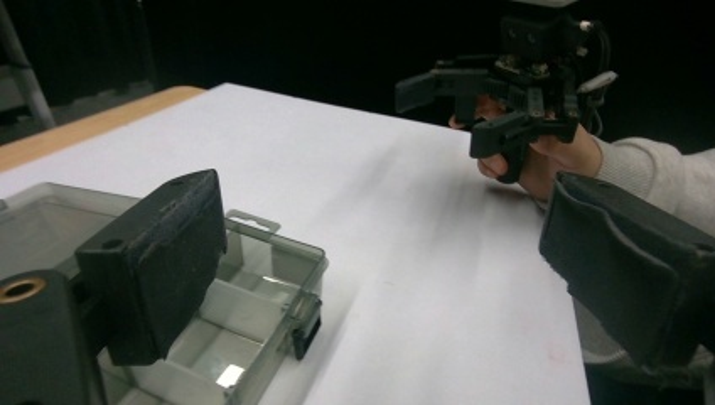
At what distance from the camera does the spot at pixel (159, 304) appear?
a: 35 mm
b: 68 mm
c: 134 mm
b: 68 mm
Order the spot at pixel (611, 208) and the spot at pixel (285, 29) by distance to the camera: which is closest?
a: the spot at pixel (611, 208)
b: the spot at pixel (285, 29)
a: the spot at pixel (611, 208)
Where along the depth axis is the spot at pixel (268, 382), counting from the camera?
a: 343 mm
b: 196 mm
b: 196 mm
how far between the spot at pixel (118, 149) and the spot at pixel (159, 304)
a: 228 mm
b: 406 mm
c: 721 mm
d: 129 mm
b: 406 mm
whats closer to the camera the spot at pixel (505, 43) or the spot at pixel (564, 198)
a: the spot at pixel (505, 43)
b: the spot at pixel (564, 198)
b: the spot at pixel (564, 198)
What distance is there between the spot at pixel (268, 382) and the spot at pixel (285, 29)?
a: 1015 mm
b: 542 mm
a: 1015 mm
